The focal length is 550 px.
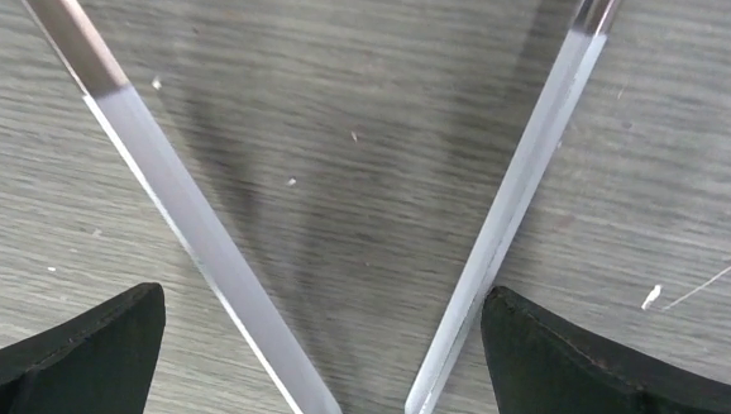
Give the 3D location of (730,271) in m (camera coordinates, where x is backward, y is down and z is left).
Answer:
(-0.160, 0.018, -0.103)

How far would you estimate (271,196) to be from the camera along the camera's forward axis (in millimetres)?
167

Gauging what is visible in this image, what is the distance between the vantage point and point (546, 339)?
0.106m

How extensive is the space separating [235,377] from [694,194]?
15.3cm

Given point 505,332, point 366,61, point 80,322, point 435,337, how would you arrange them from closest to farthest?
point 80,322 < point 505,332 < point 366,61 < point 435,337

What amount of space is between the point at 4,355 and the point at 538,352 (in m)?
0.101

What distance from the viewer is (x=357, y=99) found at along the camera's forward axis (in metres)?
0.156

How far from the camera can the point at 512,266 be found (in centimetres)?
16.6

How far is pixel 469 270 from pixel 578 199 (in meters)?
0.036

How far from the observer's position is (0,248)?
18.2 cm

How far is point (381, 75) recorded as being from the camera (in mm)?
154

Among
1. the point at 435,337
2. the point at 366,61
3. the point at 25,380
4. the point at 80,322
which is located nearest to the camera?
the point at 25,380

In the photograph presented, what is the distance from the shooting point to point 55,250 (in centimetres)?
18.0

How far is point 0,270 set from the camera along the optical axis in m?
0.185

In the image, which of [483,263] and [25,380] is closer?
[25,380]

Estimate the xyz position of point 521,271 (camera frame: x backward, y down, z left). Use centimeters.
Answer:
(-16.6, 1.9, -4.6)

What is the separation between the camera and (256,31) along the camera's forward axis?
0.153 meters

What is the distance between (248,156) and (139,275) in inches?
2.29

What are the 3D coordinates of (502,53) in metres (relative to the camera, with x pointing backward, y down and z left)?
(-0.149, -0.040, -0.036)

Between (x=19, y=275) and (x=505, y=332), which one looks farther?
(x=19, y=275)

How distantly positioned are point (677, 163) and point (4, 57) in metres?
0.198

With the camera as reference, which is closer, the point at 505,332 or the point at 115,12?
the point at 505,332
